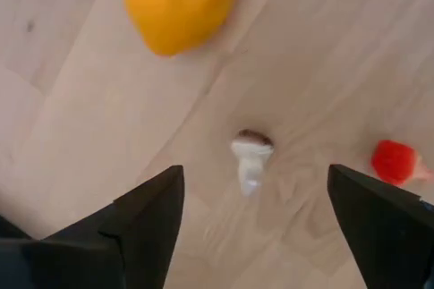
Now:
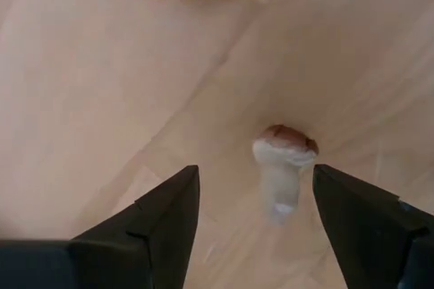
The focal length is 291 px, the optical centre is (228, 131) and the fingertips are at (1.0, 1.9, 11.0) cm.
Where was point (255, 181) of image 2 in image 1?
[235, 170]
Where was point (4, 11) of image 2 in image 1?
[60, 67]
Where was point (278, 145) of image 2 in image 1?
[245, 142]
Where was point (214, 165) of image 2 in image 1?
[206, 162]
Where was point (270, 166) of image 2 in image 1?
[243, 157]
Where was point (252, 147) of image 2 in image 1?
[231, 145]
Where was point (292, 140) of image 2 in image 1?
[253, 138]
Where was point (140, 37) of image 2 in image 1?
[151, 80]
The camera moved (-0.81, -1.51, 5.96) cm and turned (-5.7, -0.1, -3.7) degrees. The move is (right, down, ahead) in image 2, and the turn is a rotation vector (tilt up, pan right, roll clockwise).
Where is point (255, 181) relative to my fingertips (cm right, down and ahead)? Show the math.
Same point in image 1: (235, 170)
Lens distortion: small
With the camera's turn undone = (235, 170) rotated by (5.7, 0.1, 3.7) degrees = (234, 141)
Disparity in y = 141 - 181 = -40 px
Pixels from centre = 141 - 131 = 10 px
Depth = (focal length * move down - pixels from centre * move ahead) / disparity = (291 * (-1.51) - 10 * 5.96) / (-40) = (-439.41 - 59.6) / (-40) = -499.01 / (-40) = 12.5 cm
Right of the camera = (x - centre x) * depth / focal length = (255 - 228) * 12.5 / 291 = 1.2 cm
Down from the camera = (y - centre y) * depth / focal length = (181 - 131) * 12.5 / 291 = 2.1 cm
Offset = (right, down, depth) - fingertips = (1.2, 2.1, 12.5) - (1.0, 1.9, 11.0) = (0.2, 0.2, 1.5) cm
Between the fingers? maybe
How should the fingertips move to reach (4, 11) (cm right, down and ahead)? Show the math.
Same point in image 1: (60, 67)
Lens distortion: small
With the camera's turn undone = (60, 67) rotated by (5.7, 0.1, 3.7) degrees = (61, 25)
Disparity in x = 61 - 4 = 57 px
Pixels from centre = 61 - 228 = -167 px
Depth = (focal length * move right - pixels from centre * move ahead) / disparity = (291 * (-0.81) - (-167) * 5.96) / 57 = (-235.71 - (-995.32)) / 57 = 759.61 / 57 = 13.3 cm
Right of the camera ≈ -10.4 cm
Down from the camera ≈ -5.6 cm
Offset = (right, down, depth) - fingertips = (-10.4, -5.6, 13.3) - (1.0, 1.9, 11.0) = (-11.4, -7.5, 2.3) cm
Between the fingers? no
